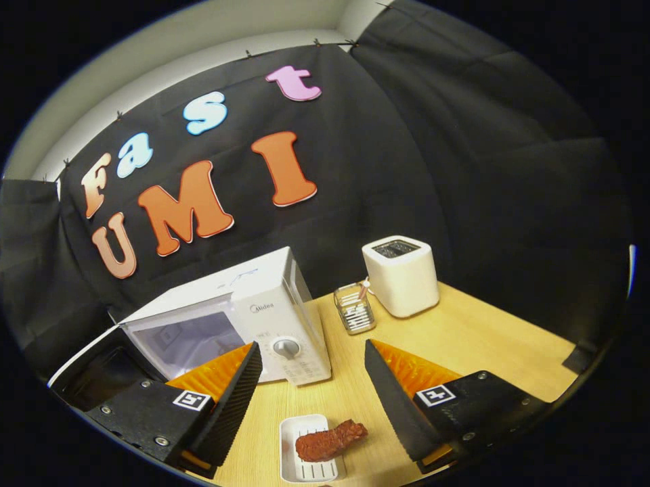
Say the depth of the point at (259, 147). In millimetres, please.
Roughly 702 mm from the viewpoint.

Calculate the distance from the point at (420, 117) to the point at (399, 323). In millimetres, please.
Approximately 906 mm.

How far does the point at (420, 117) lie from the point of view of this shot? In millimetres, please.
I'd say 721 mm.

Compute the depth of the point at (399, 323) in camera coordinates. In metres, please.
Approximately 0.469 m.

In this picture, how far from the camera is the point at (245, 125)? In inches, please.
I'd say 26.8 in.

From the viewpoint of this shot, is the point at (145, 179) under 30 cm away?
Nope.

